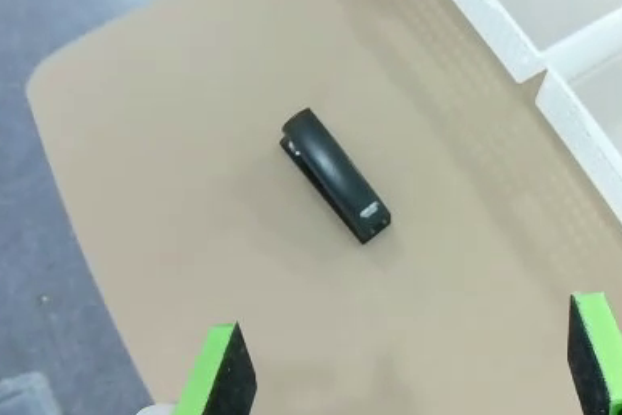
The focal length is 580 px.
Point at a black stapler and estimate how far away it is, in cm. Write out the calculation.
Location: (335, 177)
Edges: (290, 120), (379, 232)
Apparent size = sqrt((379 - 290)**2 + (232 - 120)**2) = 143 px
Real size ~ 11.6 cm
Distance = focal length * real size / apparent size = 580 * 11.6 / 143 = 47.0 cm
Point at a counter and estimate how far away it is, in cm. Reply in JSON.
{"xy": [458, 295], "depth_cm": 47.9}
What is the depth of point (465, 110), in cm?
54.0
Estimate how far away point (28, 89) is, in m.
0.528
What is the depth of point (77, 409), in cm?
120.0
